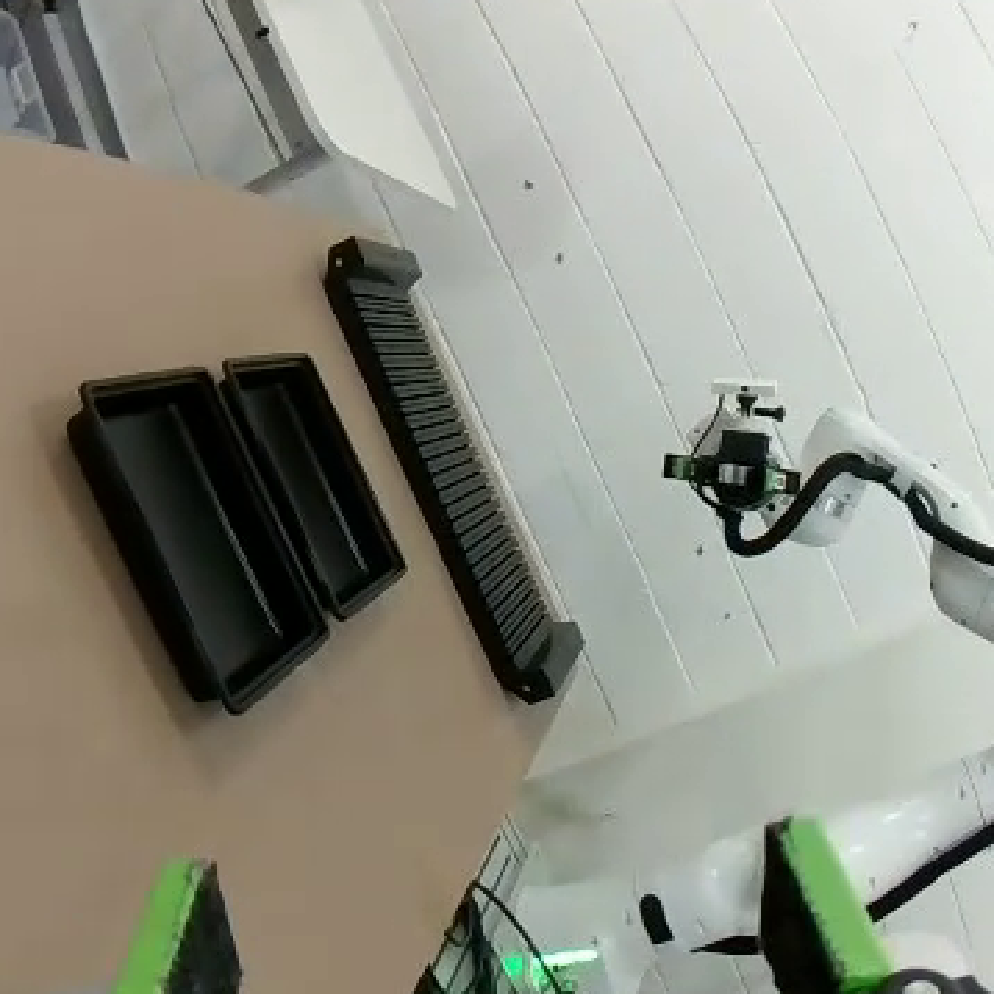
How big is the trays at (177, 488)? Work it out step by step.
True size ≈ 18.9 cm
Edges: (127, 379), (270, 689)
Apparent size = √((270 - 127)² + (689 - 379)²) = 341 px
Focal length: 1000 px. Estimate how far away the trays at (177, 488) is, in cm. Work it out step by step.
Distance from the camera = focal length · true size / apparent size = 1000 · 18.9 / 341 = 55.4 cm
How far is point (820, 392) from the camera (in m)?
1.964
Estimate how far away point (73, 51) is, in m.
2.141
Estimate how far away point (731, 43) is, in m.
1.870
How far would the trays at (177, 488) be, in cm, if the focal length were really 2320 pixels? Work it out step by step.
Distance from the camera = focal length · true size / apparent size = 2320 · 18.9 / 341 = 128.6 cm
